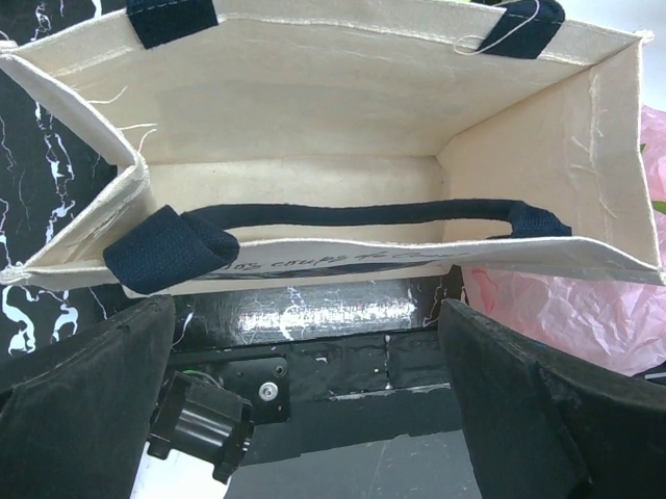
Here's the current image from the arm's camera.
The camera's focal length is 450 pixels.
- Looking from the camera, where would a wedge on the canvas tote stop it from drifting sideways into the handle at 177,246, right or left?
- left
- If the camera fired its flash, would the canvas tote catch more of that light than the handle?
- no
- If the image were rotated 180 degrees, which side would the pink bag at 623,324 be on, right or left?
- left
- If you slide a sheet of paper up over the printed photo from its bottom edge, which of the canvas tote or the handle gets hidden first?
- the handle
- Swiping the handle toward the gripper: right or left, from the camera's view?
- right
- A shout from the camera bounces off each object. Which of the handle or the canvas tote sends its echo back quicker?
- the handle
